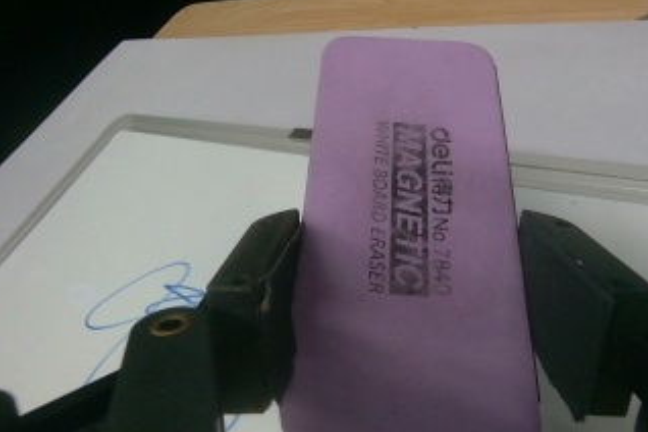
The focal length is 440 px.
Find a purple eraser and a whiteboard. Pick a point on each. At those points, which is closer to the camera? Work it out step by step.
Purple eraser: at (410, 390), depth ≈ 8.3 cm
Whiteboard: at (115, 257), depth ≈ 27.4 cm
Depths: 8.3 < 27.4
Answer: purple eraser
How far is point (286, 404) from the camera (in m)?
0.083
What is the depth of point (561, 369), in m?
0.080
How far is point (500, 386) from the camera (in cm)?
8.3
